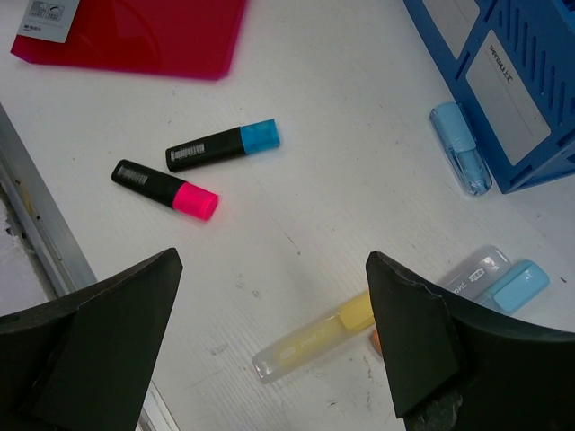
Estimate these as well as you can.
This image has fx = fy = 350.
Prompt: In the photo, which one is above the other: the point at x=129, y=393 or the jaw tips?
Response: the jaw tips

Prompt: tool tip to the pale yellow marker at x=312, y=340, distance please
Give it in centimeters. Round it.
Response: 13

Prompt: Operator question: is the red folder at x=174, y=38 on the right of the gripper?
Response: no

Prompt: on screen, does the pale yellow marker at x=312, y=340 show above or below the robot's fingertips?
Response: below

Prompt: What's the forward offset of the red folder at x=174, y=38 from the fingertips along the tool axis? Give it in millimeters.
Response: 302

